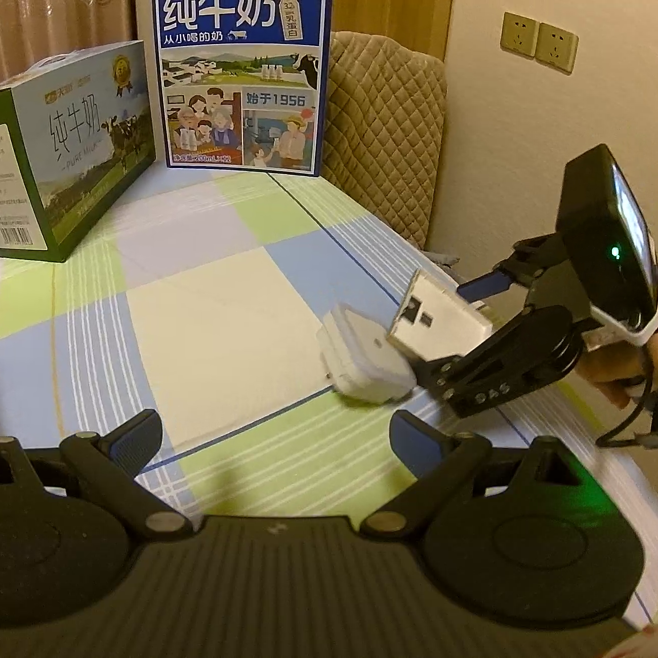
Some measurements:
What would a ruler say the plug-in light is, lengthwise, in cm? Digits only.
7.6
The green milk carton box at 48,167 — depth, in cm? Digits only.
30.4
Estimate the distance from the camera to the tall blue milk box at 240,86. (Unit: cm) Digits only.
41.8
